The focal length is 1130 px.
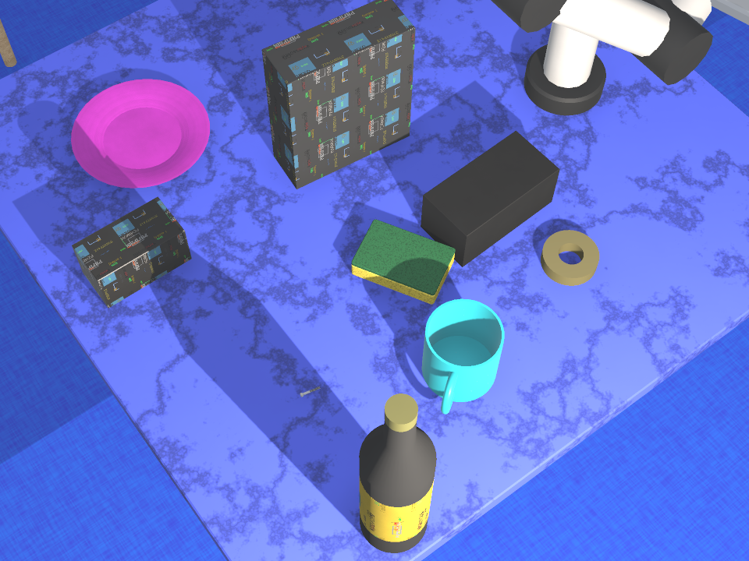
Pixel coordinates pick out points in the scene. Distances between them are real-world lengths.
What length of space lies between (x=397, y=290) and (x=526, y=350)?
6.92 inches

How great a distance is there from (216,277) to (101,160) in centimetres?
24.2

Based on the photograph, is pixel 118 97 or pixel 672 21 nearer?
pixel 672 21

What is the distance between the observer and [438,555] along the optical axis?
6.657ft

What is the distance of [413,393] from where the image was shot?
4.391 feet

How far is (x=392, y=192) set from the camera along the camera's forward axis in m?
1.488

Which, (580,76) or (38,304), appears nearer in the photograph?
(580,76)

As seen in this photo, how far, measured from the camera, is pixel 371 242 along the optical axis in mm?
1413

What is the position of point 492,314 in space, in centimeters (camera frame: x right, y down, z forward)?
(13.6, 3.9, 129.4)

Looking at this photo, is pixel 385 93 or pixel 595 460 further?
pixel 595 460

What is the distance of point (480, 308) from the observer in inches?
51.44

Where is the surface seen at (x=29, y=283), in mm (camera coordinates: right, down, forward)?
(-710, 6, 2313)

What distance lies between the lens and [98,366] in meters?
1.353

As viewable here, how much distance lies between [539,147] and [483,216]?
20.1cm

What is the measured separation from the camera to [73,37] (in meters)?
2.660

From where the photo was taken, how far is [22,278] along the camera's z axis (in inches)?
91.30

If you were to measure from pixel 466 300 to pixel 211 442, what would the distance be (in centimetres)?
33.8

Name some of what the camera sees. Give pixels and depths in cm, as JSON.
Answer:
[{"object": "sponge", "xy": [402, 261], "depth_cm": 139.9}, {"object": "plate", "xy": [140, 133], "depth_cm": 152.9}]
